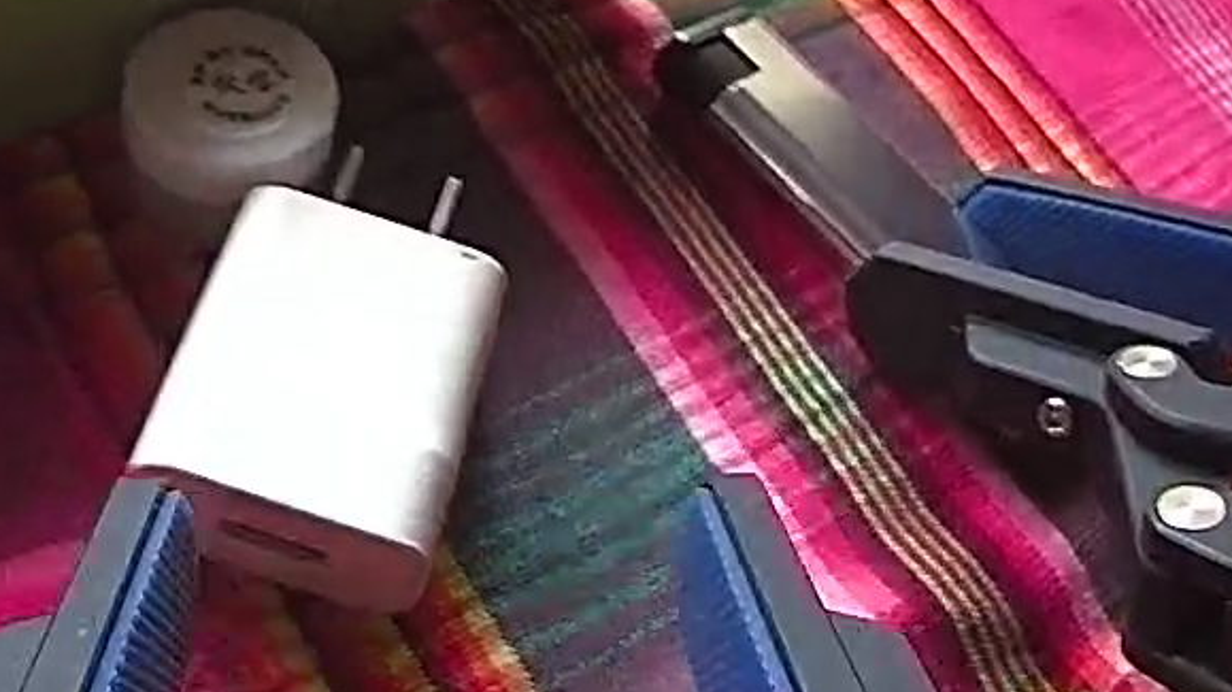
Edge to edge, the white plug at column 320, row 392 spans 3 cm.
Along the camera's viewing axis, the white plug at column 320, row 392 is 14 cm out.
